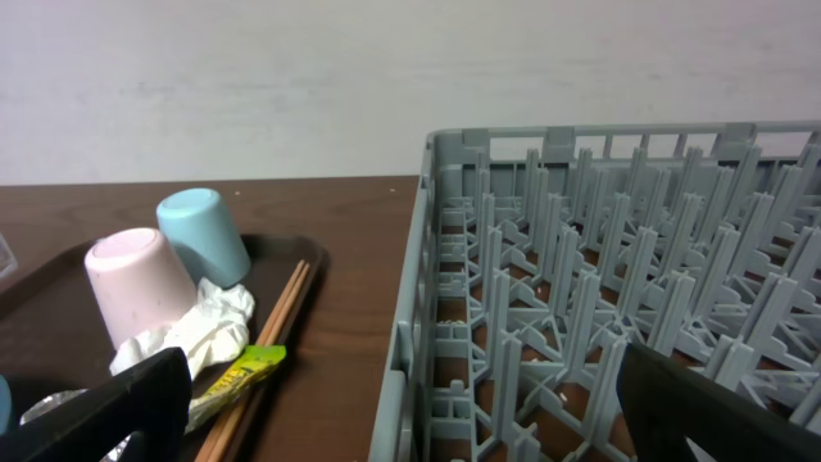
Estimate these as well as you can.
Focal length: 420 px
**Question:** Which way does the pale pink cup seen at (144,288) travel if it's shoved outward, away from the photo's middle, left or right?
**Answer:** left

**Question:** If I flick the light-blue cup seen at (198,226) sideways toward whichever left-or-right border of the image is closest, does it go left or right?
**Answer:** left

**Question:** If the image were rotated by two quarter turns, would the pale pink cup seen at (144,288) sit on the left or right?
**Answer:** right

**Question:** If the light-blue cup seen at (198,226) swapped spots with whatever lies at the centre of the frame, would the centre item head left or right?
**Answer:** left

